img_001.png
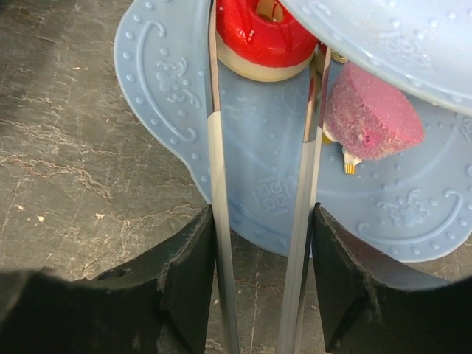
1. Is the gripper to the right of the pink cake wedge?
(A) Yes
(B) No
B
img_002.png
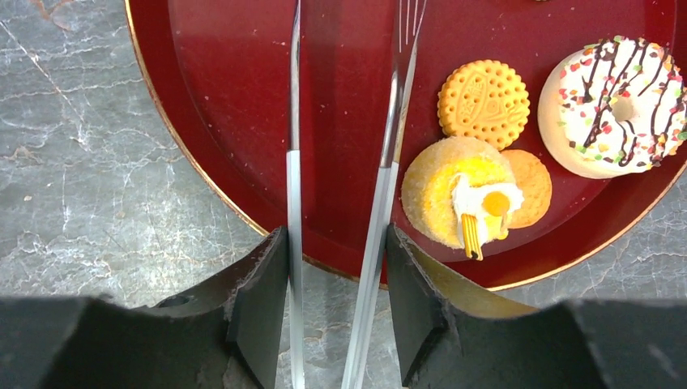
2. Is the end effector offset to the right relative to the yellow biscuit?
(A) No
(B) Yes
A
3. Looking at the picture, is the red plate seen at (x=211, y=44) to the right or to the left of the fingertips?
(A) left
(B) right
A
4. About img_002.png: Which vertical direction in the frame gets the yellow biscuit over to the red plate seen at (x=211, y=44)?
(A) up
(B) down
A
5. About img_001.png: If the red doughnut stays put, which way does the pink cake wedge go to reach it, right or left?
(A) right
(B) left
B
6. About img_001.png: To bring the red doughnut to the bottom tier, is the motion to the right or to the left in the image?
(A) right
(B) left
A
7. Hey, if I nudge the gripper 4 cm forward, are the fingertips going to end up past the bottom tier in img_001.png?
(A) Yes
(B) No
A
